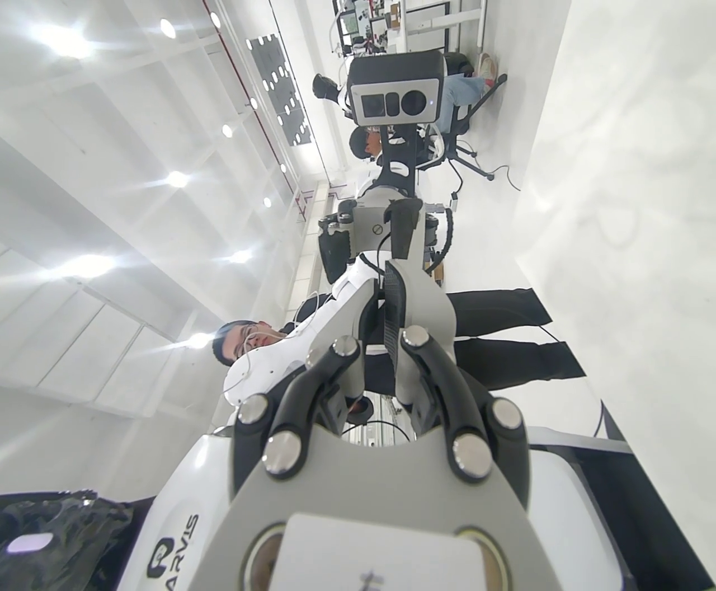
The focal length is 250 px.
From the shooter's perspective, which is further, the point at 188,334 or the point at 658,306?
the point at 188,334

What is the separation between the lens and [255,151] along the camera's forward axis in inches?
189.69

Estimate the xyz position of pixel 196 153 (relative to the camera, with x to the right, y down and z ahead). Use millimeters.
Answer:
(-2738, -1844, 3731)

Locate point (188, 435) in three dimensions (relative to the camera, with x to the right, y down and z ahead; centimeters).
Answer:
(-261.7, 218.4, 342.5)

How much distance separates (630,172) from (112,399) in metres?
4.327

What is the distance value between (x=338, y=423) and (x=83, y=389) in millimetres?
4091

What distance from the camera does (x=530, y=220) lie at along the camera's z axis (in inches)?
16.79

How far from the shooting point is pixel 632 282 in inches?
10.01

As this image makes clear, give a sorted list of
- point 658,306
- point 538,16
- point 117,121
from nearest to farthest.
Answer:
point 658,306, point 538,16, point 117,121

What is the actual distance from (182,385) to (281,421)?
4488mm

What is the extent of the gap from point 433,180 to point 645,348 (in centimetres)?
444.9

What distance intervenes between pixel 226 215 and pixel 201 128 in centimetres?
131.2

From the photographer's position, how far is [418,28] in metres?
2.043

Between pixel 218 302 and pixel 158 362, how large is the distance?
3.325 ft

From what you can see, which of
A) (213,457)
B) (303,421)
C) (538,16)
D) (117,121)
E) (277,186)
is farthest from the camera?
(277,186)

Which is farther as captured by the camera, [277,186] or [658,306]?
[277,186]

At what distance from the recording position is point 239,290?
421.6 centimetres

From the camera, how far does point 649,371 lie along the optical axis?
9.71 inches

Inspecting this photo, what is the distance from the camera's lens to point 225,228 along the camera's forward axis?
4037mm

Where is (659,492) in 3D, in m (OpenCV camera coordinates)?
(0.283, 0.219, 0.250)

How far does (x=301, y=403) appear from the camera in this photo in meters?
0.070

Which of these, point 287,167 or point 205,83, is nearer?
point 205,83

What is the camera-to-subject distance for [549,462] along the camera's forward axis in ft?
1.178
